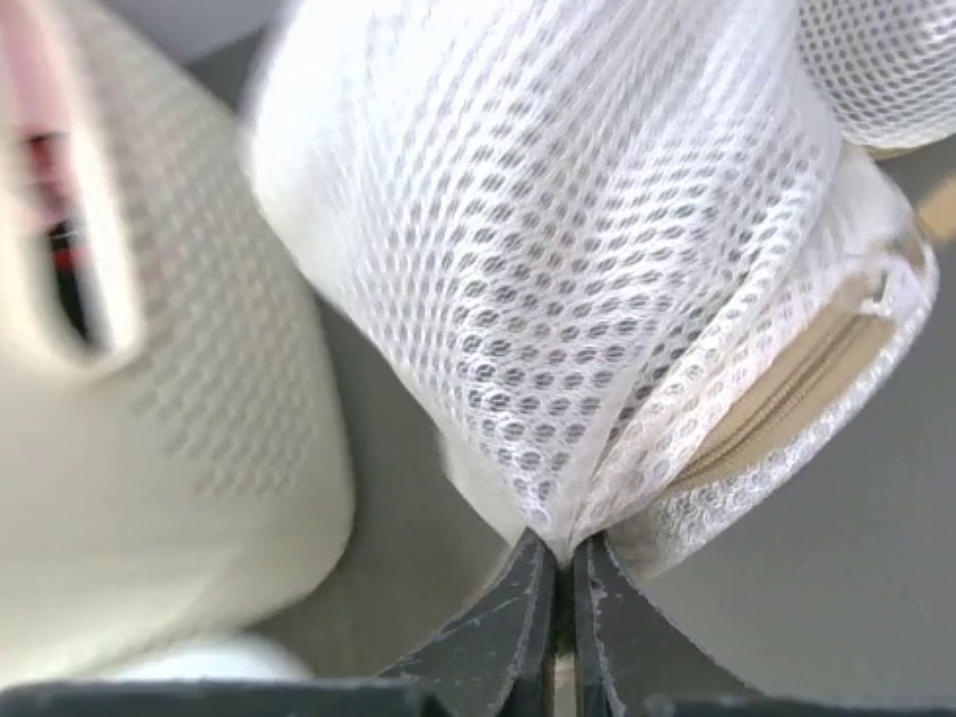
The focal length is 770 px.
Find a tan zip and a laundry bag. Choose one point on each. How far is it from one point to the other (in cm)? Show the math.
Tan zip: pixel (843, 339), depth ≈ 13.9 cm
Laundry bag: pixel (569, 177), depth ≈ 12.3 cm
Gap in the image plane ≈ 5.5 cm
Depth gap = 13.9 - 12.3 = 1.6 cm
Straight-line distance = √(gap in the image plane² + depth gap²) = √(5.5² + 1.6²) = 5.7 cm
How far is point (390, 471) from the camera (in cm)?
32.4
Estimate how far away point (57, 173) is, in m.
0.198
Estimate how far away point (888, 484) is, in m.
0.281
